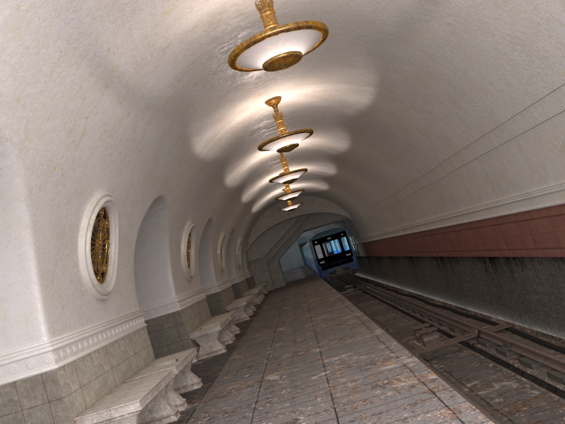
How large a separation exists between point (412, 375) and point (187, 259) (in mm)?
8105

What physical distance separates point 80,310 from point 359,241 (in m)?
25.9

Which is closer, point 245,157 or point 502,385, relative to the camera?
point 502,385

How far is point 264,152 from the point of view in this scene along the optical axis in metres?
15.6

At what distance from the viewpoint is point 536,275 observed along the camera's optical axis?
9768 millimetres

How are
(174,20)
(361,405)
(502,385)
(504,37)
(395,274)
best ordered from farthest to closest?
(395,274) > (502,385) > (504,37) > (174,20) > (361,405)

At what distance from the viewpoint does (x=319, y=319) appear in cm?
1232

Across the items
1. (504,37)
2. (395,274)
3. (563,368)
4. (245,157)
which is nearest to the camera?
(504,37)

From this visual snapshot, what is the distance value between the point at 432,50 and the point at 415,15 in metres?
0.89

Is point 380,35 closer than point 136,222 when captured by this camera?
Yes

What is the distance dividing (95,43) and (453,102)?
566cm

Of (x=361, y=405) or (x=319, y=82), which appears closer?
(x=361, y=405)

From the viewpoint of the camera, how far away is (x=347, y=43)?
8.51 metres

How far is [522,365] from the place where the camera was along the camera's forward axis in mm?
8817

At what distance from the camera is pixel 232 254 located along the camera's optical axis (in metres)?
23.3

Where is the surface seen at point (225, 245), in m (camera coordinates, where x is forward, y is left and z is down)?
(20.49, 1.87, 1.10)

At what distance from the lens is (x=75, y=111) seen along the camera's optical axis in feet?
18.5

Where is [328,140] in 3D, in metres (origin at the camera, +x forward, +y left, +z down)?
(15.59, -1.12, -1.76)

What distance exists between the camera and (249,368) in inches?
345

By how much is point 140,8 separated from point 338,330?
6.13 m

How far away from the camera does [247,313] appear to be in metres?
18.7

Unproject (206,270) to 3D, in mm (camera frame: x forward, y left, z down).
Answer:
(17423, 2105, 1630)

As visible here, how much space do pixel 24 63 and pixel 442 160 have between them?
875 centimetres
